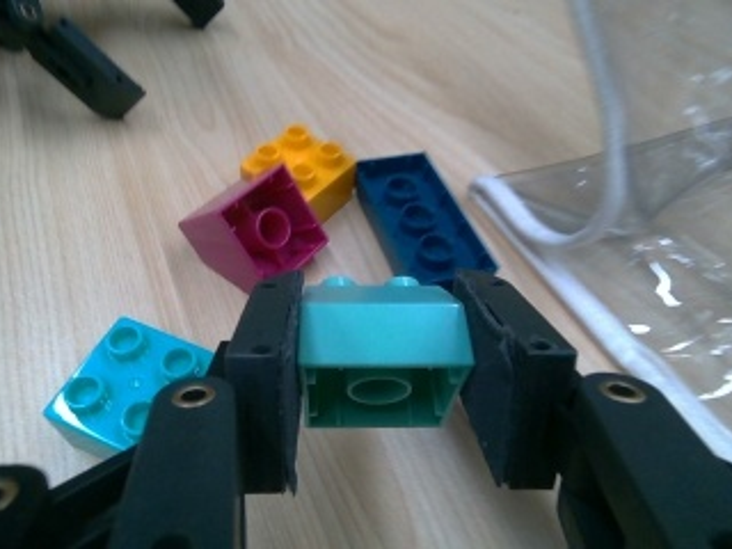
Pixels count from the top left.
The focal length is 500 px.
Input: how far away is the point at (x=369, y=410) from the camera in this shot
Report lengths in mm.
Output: Approximately 93 mm.
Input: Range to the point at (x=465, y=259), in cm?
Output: The depth is 17.5 cm.
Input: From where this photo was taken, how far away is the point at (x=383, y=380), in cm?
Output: Looks like 9.3 cm.
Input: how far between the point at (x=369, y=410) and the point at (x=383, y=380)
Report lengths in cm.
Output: It comes to 0.6 cm.
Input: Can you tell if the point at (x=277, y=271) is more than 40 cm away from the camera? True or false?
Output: false
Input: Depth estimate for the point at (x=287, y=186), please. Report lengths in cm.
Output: Maybe 16.5 cm.
